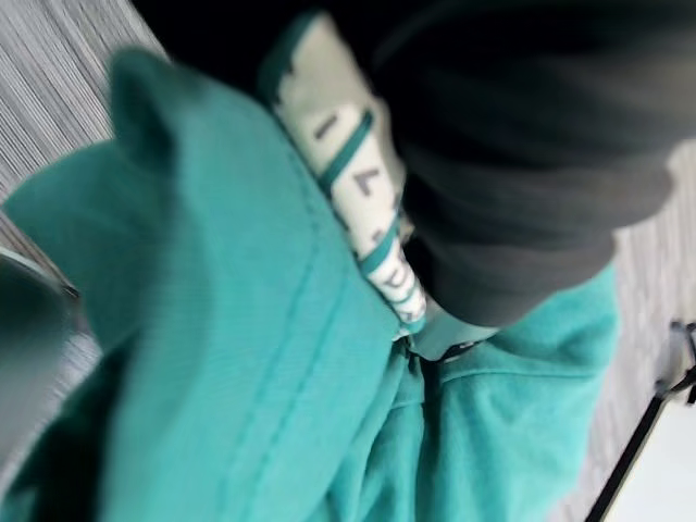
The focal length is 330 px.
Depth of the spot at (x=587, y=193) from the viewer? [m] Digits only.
0.064
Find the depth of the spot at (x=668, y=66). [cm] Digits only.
4.8
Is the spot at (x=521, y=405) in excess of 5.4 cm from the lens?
Yes
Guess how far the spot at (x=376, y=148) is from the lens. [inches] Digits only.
2.4
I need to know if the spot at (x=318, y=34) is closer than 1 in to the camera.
No
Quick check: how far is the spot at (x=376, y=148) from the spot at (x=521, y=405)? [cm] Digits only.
9.2
